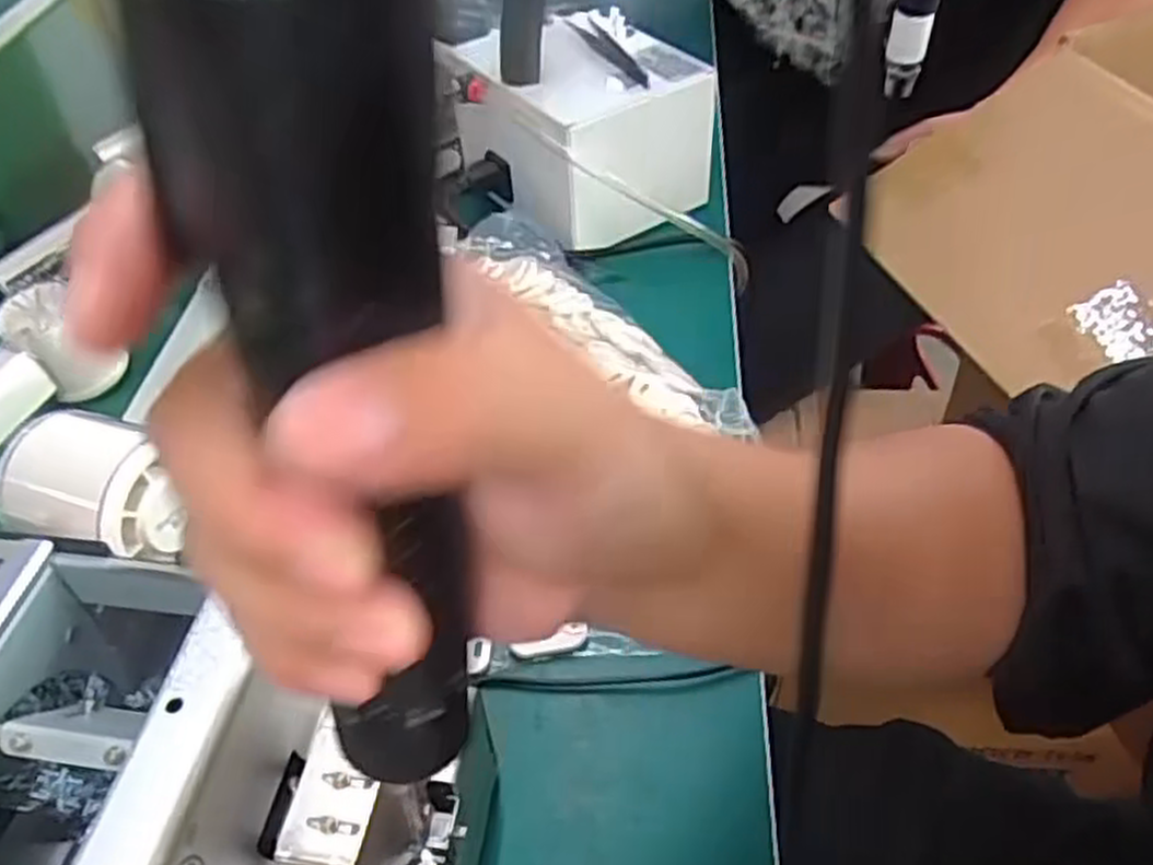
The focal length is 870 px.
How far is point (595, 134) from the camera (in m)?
0.593
